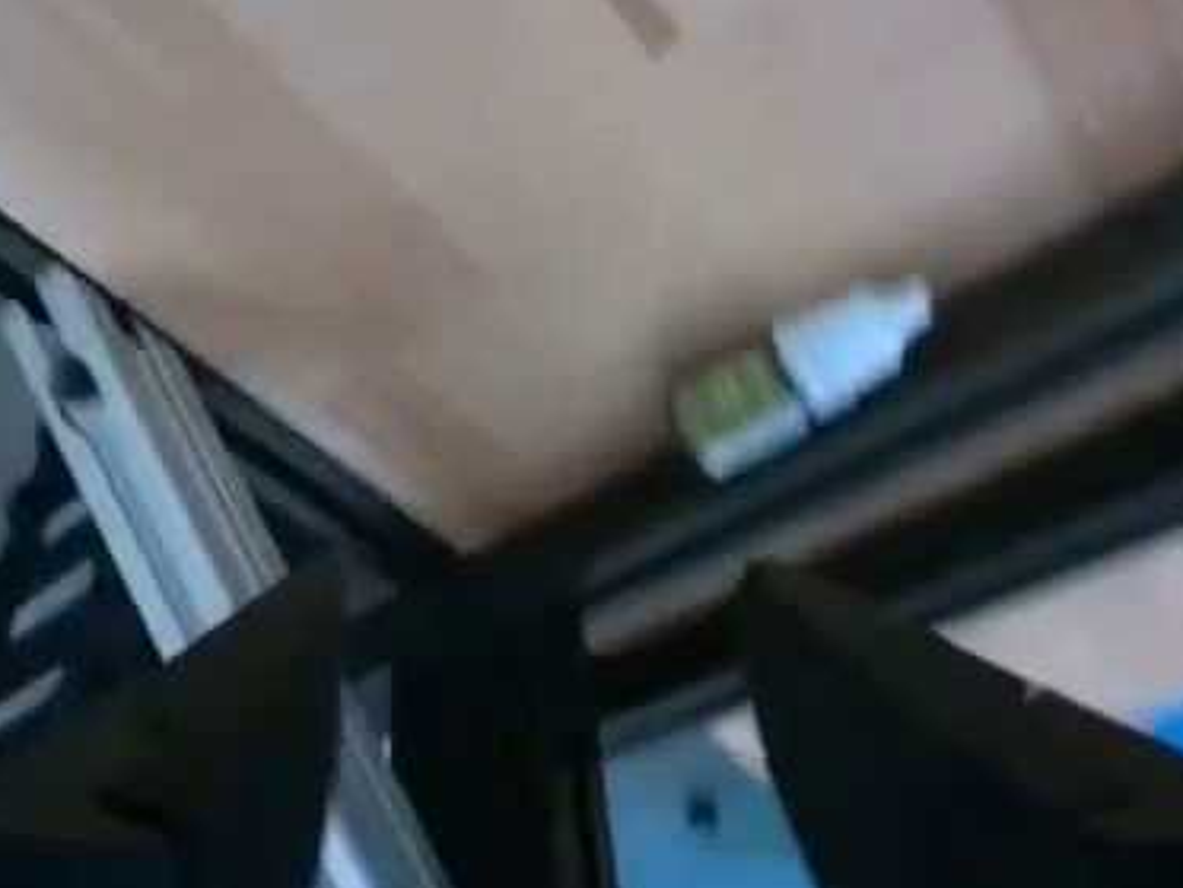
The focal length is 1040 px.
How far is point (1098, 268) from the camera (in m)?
0.176
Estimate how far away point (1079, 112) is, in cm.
16.4
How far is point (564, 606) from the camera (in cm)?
21.8
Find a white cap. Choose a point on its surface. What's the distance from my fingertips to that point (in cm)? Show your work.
Where the fingertips would meet: pixel (545, 594), depth ~ 10.9 cm
White cap: pixel (841, 338), depth ~ 18.3 cm
Forward = object depth - fingertip depth = 18.3 - 10.9 = 7.4 cm
Right of the fingertips ~ 6.0 cm
Down from the fingertips ~ -3.3 cm
Total distance = sqrt(forward**2 + right**2 + down**2) = sqrt(7.4**2 + 6.0**2 + (-3.3)**2) = 10.1 cm
